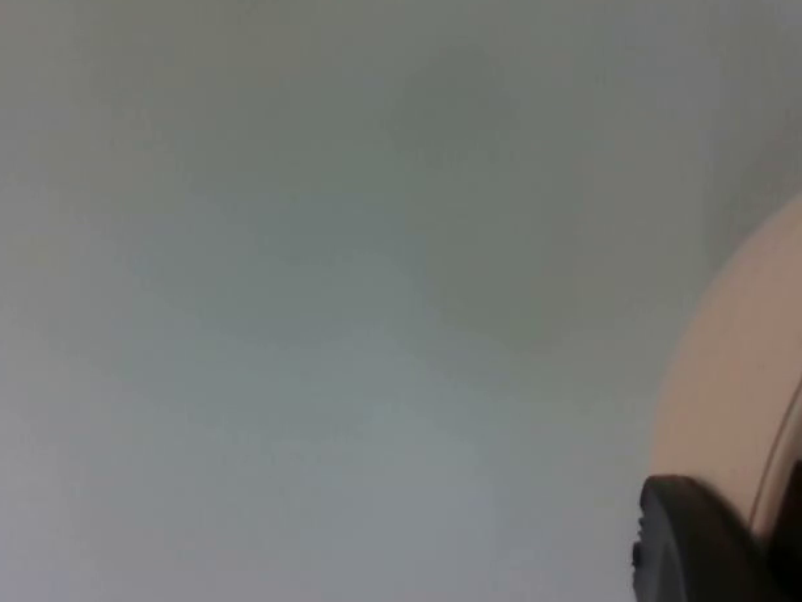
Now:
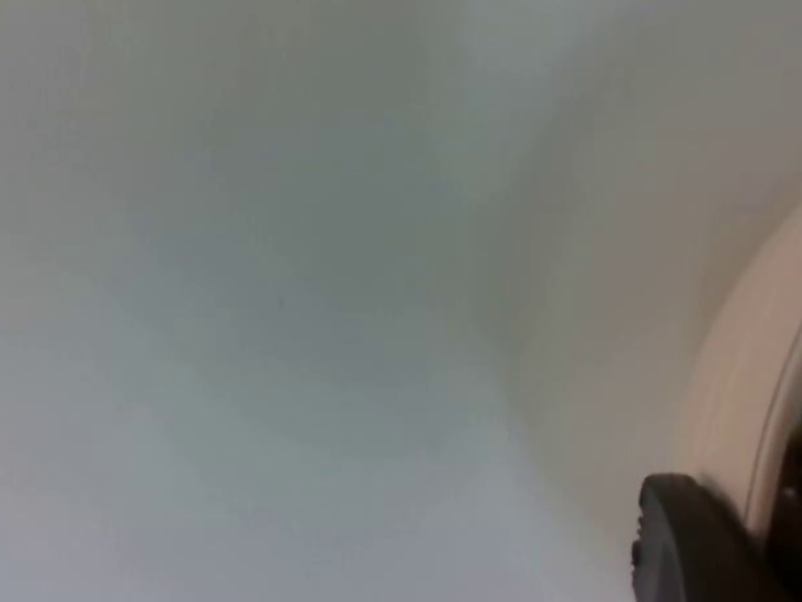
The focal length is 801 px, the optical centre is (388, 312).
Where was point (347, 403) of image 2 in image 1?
[328, 272]
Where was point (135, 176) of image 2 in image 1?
[198, 95]
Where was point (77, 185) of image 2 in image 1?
[156, 97]
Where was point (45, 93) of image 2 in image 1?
[142, 30]
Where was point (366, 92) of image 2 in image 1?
[363, 57]
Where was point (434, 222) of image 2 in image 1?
[400, 151]
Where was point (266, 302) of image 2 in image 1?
[279, 194]
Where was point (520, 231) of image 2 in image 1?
[457, 164]
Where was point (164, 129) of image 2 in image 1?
[222, 65]
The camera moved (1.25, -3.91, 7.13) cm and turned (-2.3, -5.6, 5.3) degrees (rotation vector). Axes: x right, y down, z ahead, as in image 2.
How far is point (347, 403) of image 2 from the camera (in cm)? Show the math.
In image 1: (328, 272)
Lens distortion: small
Without the rotation = (328, 272) rotated by (2.3, 5.6, -5.3) degrees = (401, 242)
Disparity in y = 242 - 403 = -161 px
Pixels from centre = 242 - 312 = -70 px
Depth = (focal length * move down - pixels from centre * move ahead) / disparity = (801 * (-3.91) - (-70) * 7.13) / (-161) = (-3131.91 - (-499.1)) / (-161) = -2632.81 / (-161) = 16.4 cm
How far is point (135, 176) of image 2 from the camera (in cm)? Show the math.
In image 1: (198, 95)
Lens distortion: small
Without the rotation = (198, 95) rotated by (2.3, 5.6, -5.3) degrees = (257, 80)
Disparity in x = 257 - 135 = 122 px
Pixels from centre = 257 - 388 = -131 px
Depth = (focal length * move right - pixels from centre * move ahead) / disparity = (801 * 1.25 - (-131) * 7.13) / 122 = (1001.25 - (-934.03)) / 122 = 1935.28 / 122 = 15.9 cm
